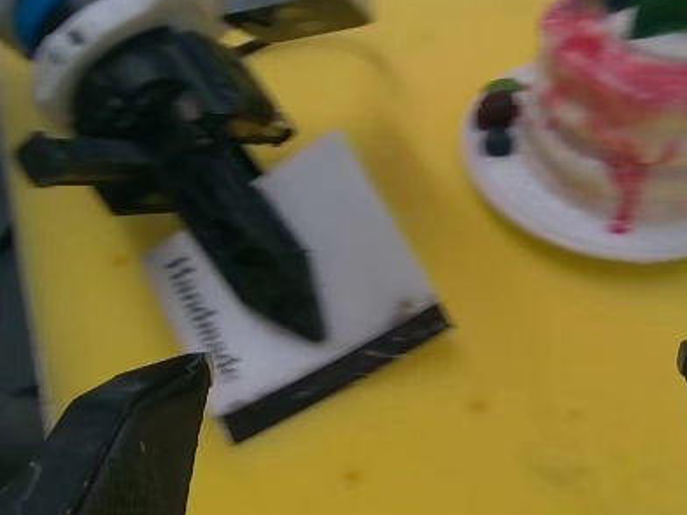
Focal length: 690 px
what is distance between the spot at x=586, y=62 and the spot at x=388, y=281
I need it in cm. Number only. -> 9.9
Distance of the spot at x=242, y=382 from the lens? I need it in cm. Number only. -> 22.1
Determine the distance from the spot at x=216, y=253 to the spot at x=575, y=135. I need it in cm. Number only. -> 13.1
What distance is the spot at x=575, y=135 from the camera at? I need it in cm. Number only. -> 23.8
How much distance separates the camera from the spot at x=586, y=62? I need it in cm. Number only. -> 22.5
